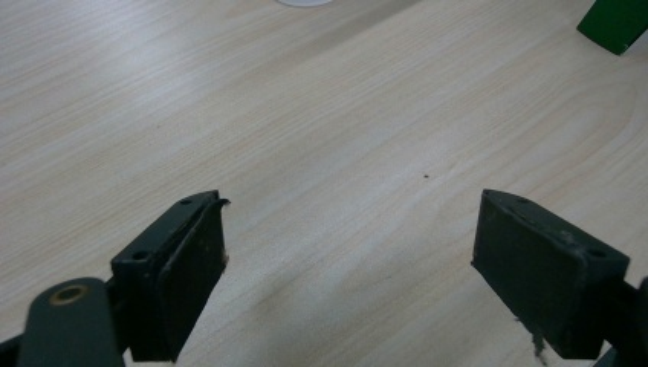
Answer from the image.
**Question:** Along the viewing direction, how far away is the box at (616, 23)?
A) 318 mm
B) 179 mm
**Answer:** B) 179 mm

**Question:** distance camera the spot at pixel (502, 181)
A) 63 mm
B) 96 mm
C) 147 mm
**Answer:** C) 147 mm

**Question:** How far away does the spot at pixel (14, 120) sit from the point where this was shot?
A) 173 mm
B) 274 mm
C) 435 mm
**Answer:** A) 173 mm

**Question:** depth from camera for the spot at pixel (506, 120)
A) 312 mm
B) 163 mm
C) 85 mm
**Answer:** B) 163 mm

**Question:** depth of the spot at pixel (489, 185)
A) 146 mm
B) 497 mm
C) 269 mm
D) 917 mm
**Answer:** A) 146 mm

**Question:** Can you tell how far the spot at pixel (506, 87) is from the camera?
A) 173 mm
B) 16 mm
C) 79 mm
D) 36 mm
**Answer:** A) 173 mm

**Question:** I'm trying to figure out if the spot at pixel (292, 176) or the spot at pixel (197, 90) is closer to the camera. Which?
A) the spot at pixel (292, 176)
B) the spot at pixel (197, 90)
**Answer:** A) the spot at pixel (292, 176)

**Question:** Compute the norm of the vector from the spot at pixel (14, 120) to the box at (616, 23).
A) 149 mm
B) 31 mm
C) 326 mm
D) 68 mm
**Answer:** C) 326 mm

